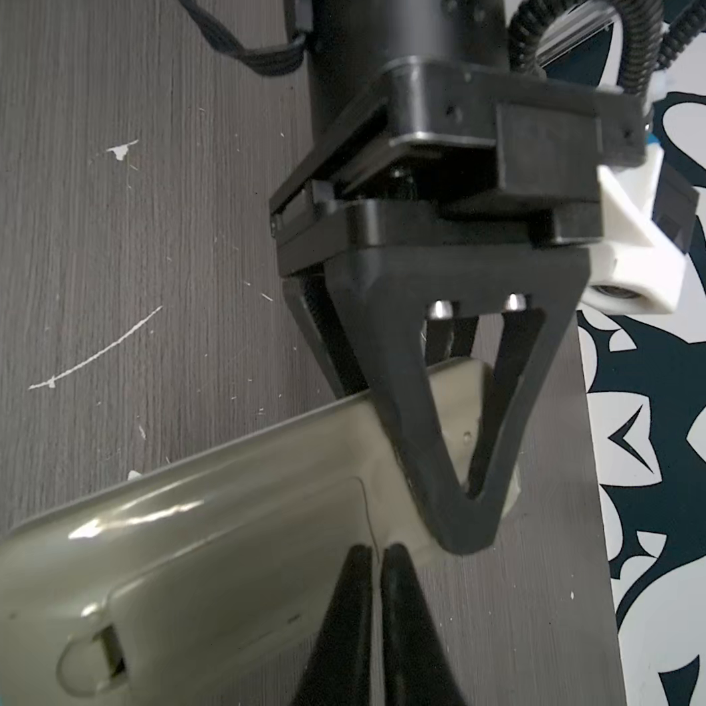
**Question:** In the image from the wrist camera, what shift lines the gripper up on the remote control at column 254, row 453?
A: left 2.7 cm; up 1.4 cm
B: right 2.7 cm; up 1.4 cm
**Answer:** A

**Question:** How far are you from the battery cover at column 227, row 563? Measure from the fingertips.
**Answer:** 3.1 cm

**Question:** How far to go forward till I'm level with the remote control at column 254, row 453?
**Answer:** 1.6 cm

